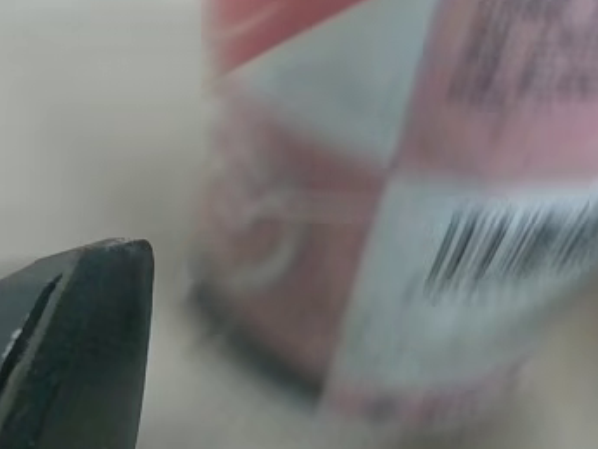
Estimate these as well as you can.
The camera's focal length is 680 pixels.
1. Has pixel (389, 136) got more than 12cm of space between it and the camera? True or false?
False
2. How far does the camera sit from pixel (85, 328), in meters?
0.072m
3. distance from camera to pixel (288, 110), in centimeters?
7.5cm
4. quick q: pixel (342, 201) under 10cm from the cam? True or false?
True
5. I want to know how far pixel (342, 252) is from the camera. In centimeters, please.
8.1cm
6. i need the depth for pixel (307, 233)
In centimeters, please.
8.3cm
